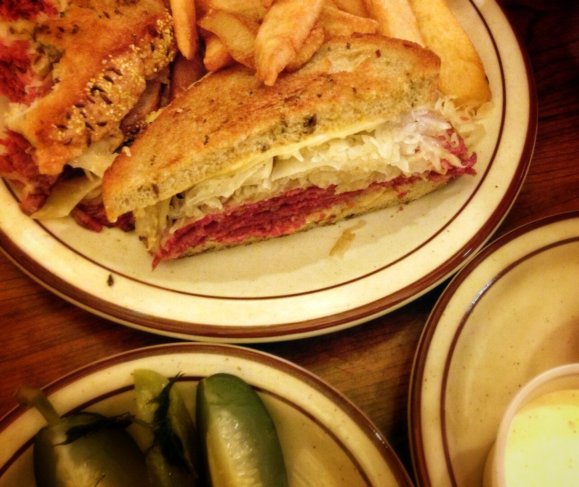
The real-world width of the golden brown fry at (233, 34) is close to 0.5 in.
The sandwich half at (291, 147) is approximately 2.7 in in width.
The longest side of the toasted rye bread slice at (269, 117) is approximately 5.4 in.
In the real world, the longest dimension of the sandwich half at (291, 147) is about 5.6 in.
